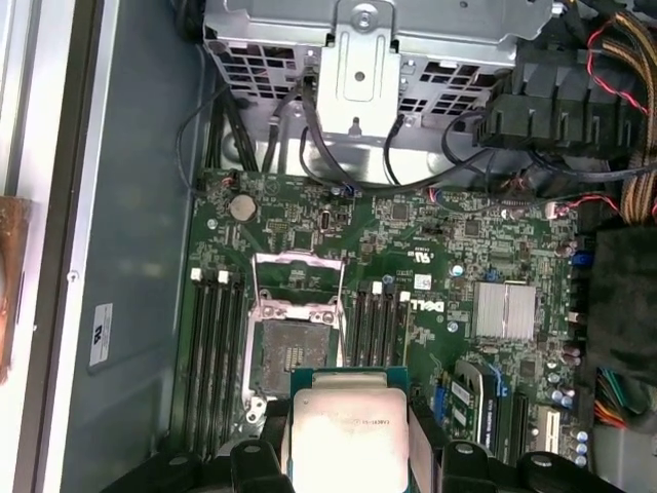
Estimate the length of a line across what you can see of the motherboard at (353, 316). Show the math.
Real size ≈ 30.1 cm
Edges: (182, 313), (567, 321)
Apparent size = √((567 − 182)² + (321 − 313)²) = 385 px
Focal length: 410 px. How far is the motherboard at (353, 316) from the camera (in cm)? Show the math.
Distance from the camera = focal length × real size / apparent size = 410 × 30.1 / 385 = 32.1 cm
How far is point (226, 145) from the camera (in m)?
0.34
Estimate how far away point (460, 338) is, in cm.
31.7
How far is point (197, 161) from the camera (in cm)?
32.6
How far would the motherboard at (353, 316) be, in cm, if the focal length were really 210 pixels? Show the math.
Distance from the camera = focal length × real size / apparent size = 210 × 30.1 / 385 = 16.4 cm
